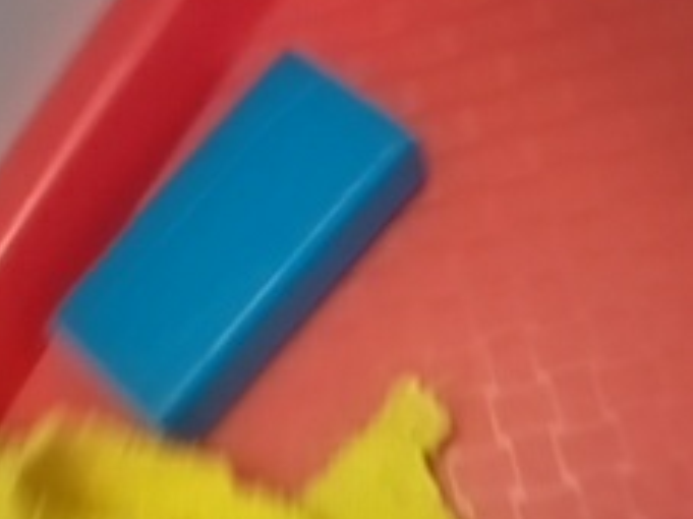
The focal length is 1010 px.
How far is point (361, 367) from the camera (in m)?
0.167
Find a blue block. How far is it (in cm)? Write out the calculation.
Location: (248, 239)
Edge pixels: (117, 389), (365, 99)
Apparent span = sqrt((365 - 117)**2 + (389 - 99)**2) = 382 px
Actual span ~ 6.3 cm
Distance = focal length * actual span / apparent span = 1010 * 6.3 / 382 = 16.7 cm
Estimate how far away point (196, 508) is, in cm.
15.2
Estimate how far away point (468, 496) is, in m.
0.159
